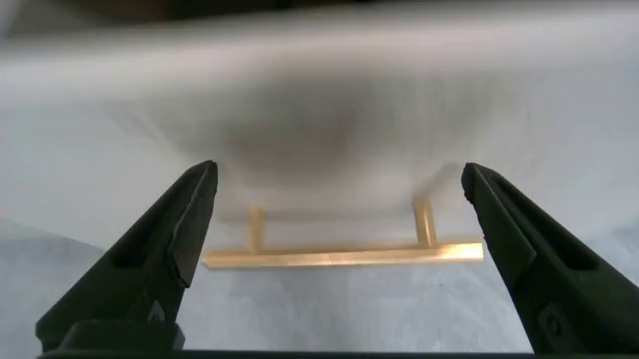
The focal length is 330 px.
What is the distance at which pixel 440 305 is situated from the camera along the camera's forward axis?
602 millimetres

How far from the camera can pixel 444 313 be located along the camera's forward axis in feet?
1.954

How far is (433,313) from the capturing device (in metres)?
0.598

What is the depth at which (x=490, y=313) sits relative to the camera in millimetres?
585

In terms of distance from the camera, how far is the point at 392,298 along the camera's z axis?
2.028 feet

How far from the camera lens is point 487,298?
595 mm

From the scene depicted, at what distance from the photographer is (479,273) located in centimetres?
61.1

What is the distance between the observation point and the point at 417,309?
23.80 inches

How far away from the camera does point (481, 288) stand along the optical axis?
23.77 inches
